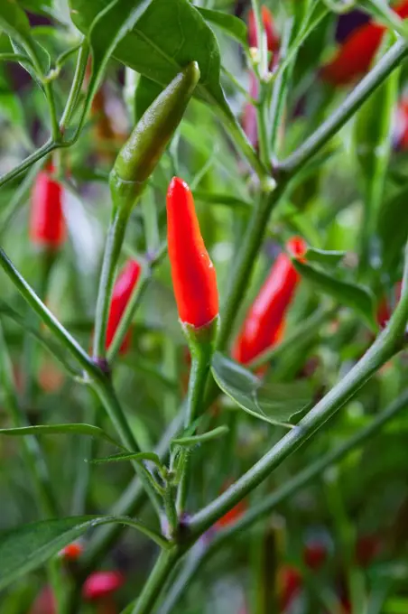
I'm curious how long the unripe green chili located at (x=151, y=139) is. Report lengths in mm.
about 32 millimeters
Compute the depth of the unripe green chili located at (x=151, y=139) in camera coordinates. Report lengths in mm.
about 197 millimeters
What's the distance to the thick green stem located at (x=108, y=280) from the camera position in mm?
about 216 millimeters
Measure the width of the red chili pepper located at (x=189, y=260) from the image. Report lengths in mm.
about 8 millimeters
What is the true length of the red chili pepper located at (x=189, y=260), not its size in pixels in mm?
about 30 millimeters
How wide must the gripper open to fit around the thick green stem located at (x=108, y=280) in mm?
about 3 millimeters
How far do you reckon the green plant stalk located at (x=195, y=398) is from the green leaf located at (x=260, y=392) in mm?
about 16 millimeters
Could you tell me how long the green plant stalk located at (x=195, y=398) is in the real world in mm?
about 41 millimeters
